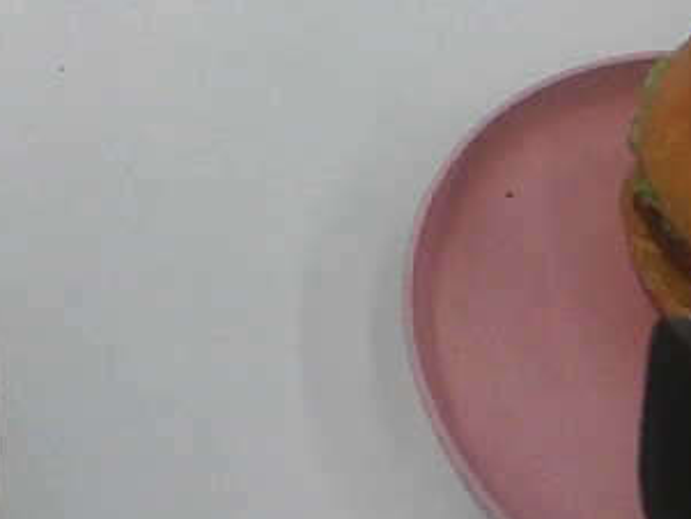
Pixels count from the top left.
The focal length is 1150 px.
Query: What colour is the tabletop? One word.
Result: White
Query: Along the viewing direction, how far away is the surface at (315, 414)?
Result: 373 millimetres.
Query: Estimate the distance that separates the surface at (315, 414) and the pink plate near (529, 279).
Result: 87 millimetres.
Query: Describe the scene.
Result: A pink plate sits on a plain white surface, with part of a burger on it at the right edge of the view. The burger shows an orange-brown bun and some green, lettuce-like filling. A dark gripper finger reaches in at the lower right.
Query: What's the range from the camera to the pink plate near (529, 279)?
Result: 397 millimetres.
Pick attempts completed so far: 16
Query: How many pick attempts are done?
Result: 16 pick attempts
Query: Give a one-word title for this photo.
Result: Burger
Query: Can you estimate how far the surface at (526, 21) is from the surface at (278, 242)?
Result: 144 millimetres.
